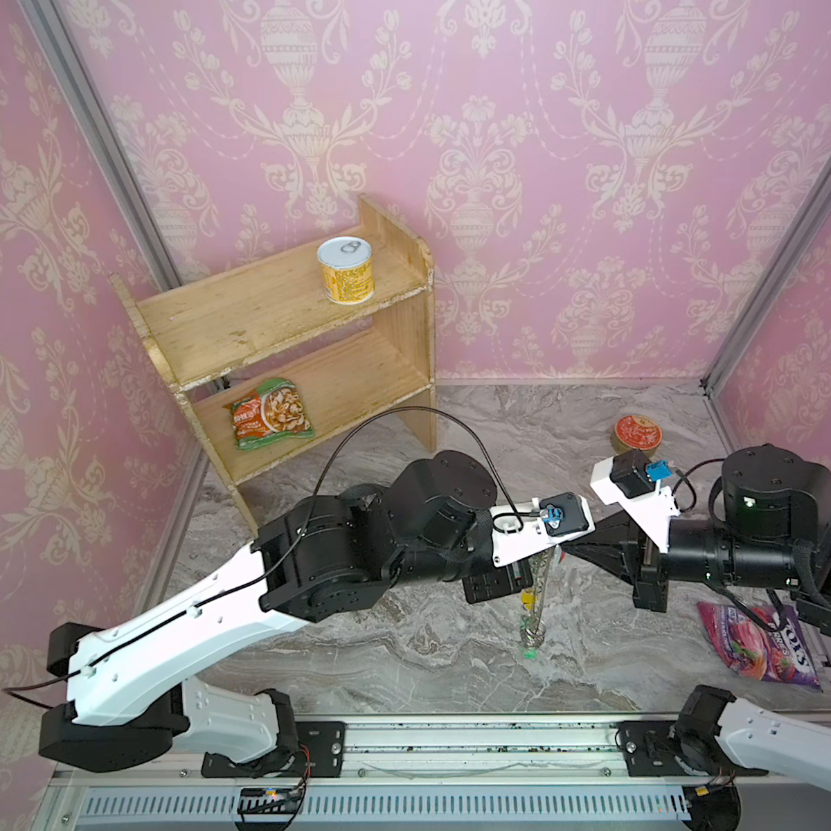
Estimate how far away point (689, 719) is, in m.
0.66
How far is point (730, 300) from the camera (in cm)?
109.9
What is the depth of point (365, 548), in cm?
40.6
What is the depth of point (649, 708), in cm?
78.4
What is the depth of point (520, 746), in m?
0.76
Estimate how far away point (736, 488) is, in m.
0.39
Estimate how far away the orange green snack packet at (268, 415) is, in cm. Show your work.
True size ≈ 12.4 cm
Opposite edges: (231, 425), (304, 405)
Apparent size = √((304 − 231)² + (425 − 405)²) = 76 px
Focal length ≈ 510 px
Depth = focal length × true size / apparent size = 510 × 12.4 / 76 = 83.2 cm
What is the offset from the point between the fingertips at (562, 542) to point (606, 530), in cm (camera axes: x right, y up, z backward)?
3.2, 2.1, 4.3
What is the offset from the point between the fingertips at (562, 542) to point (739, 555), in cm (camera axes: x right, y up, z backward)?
12.4, 1.2, 10.5
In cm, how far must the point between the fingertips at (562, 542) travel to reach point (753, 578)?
17.2
